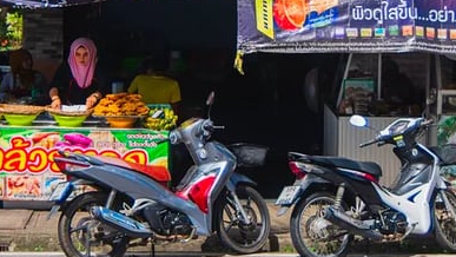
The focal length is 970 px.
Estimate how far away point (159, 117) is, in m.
9.688
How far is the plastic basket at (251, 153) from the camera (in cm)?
828.1
